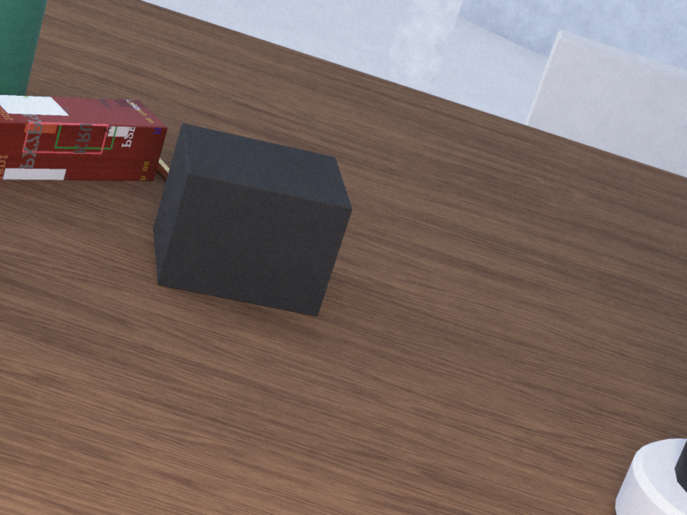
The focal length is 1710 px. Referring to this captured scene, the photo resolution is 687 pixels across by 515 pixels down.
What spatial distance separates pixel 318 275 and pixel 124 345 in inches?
5.62

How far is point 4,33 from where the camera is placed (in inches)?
44.92

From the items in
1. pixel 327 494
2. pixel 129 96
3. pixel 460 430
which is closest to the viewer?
pixel 327 494

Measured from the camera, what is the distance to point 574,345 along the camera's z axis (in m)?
1.12

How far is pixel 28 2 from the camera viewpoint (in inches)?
44.88

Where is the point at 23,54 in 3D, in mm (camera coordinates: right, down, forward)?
(-217, -138, 1160)

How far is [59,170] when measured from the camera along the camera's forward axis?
1109 millimetres

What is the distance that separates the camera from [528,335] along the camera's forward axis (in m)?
1.11

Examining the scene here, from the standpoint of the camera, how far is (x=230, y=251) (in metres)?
1.02

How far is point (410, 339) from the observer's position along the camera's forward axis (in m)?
1.06

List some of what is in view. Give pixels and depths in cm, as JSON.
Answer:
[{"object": "box", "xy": [250, 220], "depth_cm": 101.0}]

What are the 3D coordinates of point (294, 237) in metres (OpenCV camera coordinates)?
(-0.029, -0.012, 1.018)

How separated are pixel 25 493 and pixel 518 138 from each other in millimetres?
763

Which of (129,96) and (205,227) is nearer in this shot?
(205,227)

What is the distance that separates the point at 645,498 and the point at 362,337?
0.711 feet

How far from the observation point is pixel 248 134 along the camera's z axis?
128.7 cm

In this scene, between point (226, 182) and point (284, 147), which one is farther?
point (284, 147)

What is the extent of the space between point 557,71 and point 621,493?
1.55 m
